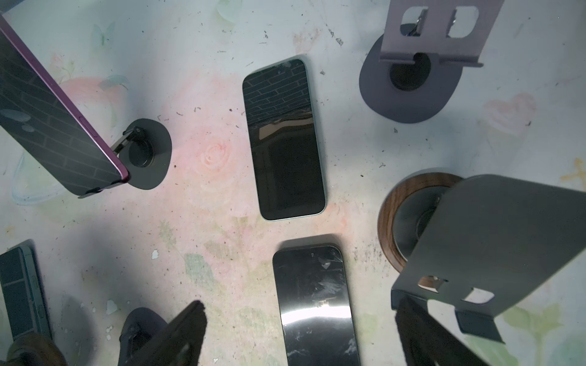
The estimate for the length of the black phone at (275, 89) is 5.8 inches.
The estimated width of the black phone at (275, 89) is 2.7 inches.
